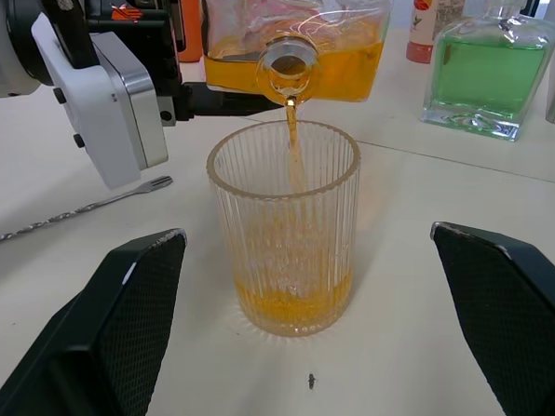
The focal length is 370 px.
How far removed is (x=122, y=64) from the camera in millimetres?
135

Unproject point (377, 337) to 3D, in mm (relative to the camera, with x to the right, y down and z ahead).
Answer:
(53, 68, 193)

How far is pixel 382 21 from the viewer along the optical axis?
16.3 cm

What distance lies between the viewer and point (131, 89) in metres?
0.132

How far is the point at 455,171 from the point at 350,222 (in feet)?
0.581

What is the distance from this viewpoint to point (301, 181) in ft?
0.659

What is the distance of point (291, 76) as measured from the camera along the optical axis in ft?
0.544

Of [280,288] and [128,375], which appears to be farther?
[280,288]

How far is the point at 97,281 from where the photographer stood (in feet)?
0.221

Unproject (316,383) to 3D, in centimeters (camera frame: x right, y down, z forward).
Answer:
(1.9, 8.5, 17.6)

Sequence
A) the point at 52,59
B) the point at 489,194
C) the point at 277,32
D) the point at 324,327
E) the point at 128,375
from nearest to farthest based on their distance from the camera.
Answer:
the point at 128,375 < the point at 52,59 < the point at 277,32 < the point at 324,327 < the point at 489,194

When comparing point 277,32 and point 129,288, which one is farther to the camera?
point 277,32

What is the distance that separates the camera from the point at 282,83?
0.167 meters

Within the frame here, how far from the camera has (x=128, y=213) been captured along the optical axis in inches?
11.38

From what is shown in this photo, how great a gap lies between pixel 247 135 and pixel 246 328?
0.106 metres

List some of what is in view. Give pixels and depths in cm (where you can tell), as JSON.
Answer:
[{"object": "square bottle", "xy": [298, 50], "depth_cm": 16.1}, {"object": "glass", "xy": [284, 237]}]

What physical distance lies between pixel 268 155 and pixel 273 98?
0.033 m

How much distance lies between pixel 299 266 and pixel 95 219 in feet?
0.640
